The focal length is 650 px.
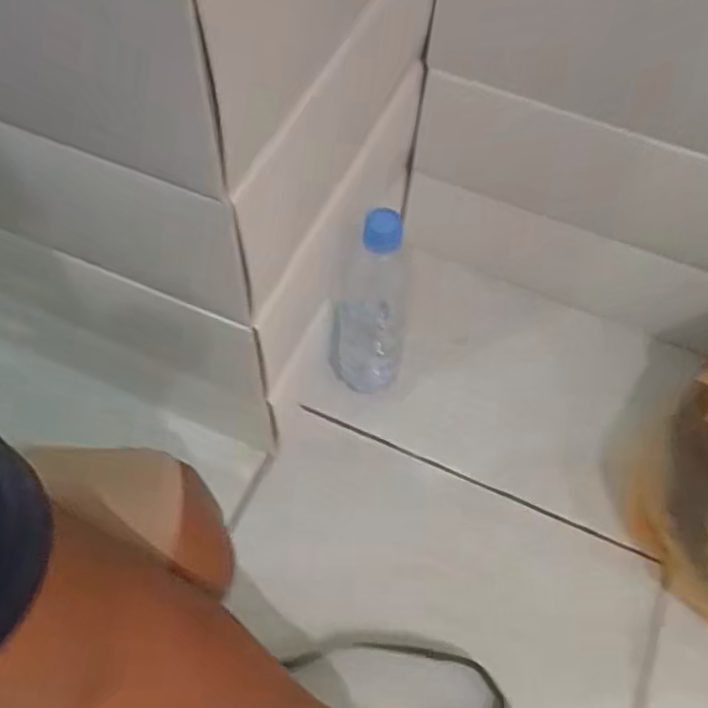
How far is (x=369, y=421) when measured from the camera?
69.6cm

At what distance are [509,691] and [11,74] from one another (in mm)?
581

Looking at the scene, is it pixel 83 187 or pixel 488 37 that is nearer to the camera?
pixel 83 187

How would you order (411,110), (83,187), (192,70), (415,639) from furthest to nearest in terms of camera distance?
(411,110) → (415,639) → (83,187) → (192,70)

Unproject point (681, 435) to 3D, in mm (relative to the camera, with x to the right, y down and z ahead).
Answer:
(309, 78, 616)

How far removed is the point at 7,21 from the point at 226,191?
0.411ft

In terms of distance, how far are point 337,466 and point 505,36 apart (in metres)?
0.44

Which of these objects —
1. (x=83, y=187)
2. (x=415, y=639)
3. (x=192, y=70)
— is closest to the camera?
(x=192, y=70)

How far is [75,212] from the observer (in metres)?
0.43

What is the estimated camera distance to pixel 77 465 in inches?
13.98

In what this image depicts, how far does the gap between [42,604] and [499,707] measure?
1.396 feet

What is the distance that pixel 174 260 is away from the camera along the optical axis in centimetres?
43.5

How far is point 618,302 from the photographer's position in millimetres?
742

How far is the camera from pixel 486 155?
0.69m

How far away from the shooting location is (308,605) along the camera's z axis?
1.902 ft

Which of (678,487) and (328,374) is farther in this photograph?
(328,374)

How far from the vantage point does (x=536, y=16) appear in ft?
1.96

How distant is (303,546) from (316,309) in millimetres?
225

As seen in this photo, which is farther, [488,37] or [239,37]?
[488,37]

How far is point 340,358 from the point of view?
26.61 inches

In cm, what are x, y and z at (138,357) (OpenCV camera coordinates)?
(-20.0, 0.4, 60.3)

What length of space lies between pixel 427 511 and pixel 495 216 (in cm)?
33.5

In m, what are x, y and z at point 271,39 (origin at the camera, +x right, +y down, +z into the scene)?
(-0.051, -0.192, 0.408)
